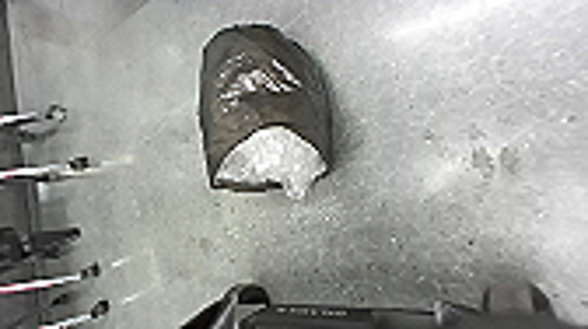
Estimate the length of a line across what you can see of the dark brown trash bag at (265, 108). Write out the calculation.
Actual span ≈ 24.2 cm
Opposite edges: (201, 108), (327, 108)
Span in pixels = 327 - 201 = 126 px
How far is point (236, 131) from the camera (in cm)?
53.5
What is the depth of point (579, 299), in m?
0.467
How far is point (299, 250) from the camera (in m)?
0.763
